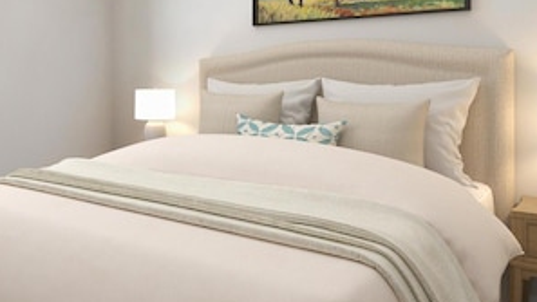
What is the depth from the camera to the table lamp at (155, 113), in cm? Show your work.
Edge pixels: (154, 88), (154, 138)
Physical span parallel to the image plane ≈ 35.1 cm
Span in pixels = 138 - 88 = 50 px
Focal length ≈ 540 px
Distance = focal length * physical span / span in pixels = 540 * 35.1 / 50 = 379.1 cm
